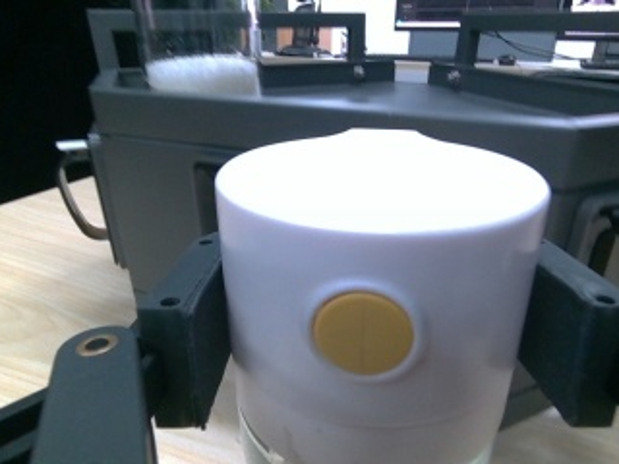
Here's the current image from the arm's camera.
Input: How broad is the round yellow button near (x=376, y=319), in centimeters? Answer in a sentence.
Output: To grasp the round yellow button near (x=376, y=319), the gripper must open about 1.5 centimeters.
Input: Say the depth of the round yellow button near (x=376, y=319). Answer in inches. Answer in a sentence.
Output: The estimated depth of the round yellow button near (x=376, y=319) from the camera is 2.4 inches.
